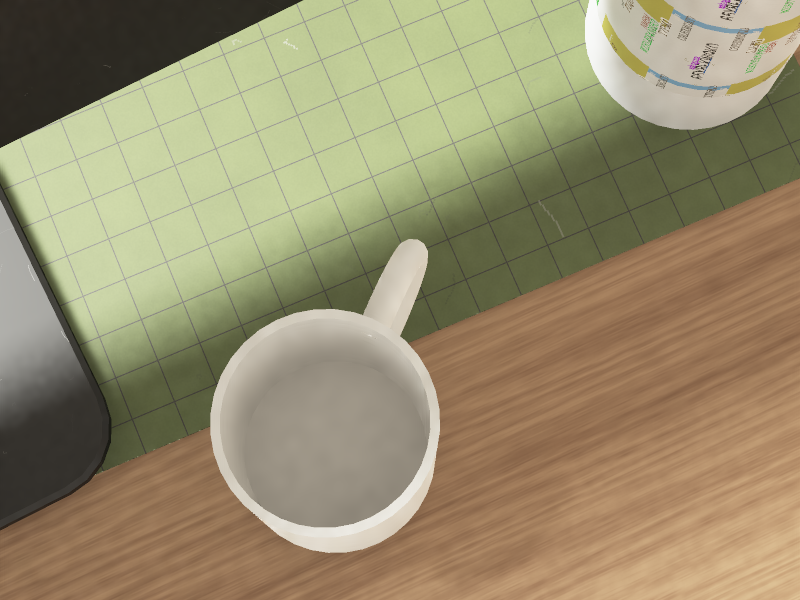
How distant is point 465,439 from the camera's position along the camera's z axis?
646 millimetres

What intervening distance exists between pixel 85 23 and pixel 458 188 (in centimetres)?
21.7

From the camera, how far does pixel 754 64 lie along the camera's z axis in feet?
1.958

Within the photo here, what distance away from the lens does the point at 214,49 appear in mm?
673

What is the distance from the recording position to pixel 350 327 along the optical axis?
1.882 feet

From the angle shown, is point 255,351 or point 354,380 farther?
point 354,380

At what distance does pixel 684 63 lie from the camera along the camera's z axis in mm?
597

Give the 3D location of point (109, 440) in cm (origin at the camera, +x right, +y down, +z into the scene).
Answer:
(-10.4, 5.0, 64.0)

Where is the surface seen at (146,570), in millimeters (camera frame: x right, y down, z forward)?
(-90, 96, 638)

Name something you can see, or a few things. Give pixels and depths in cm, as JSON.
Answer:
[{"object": "mug", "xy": [332, 418], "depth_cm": 64.2}]

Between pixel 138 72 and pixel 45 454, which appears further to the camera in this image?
pixel 45 454

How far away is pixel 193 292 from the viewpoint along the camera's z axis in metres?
0.656

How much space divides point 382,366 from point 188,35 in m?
0.158

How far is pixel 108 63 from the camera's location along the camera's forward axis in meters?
0.509

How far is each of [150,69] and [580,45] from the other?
0.204 meters

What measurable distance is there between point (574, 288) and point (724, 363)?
61mm

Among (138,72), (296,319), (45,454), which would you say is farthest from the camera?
(45,454)

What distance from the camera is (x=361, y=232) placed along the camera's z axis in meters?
0.660
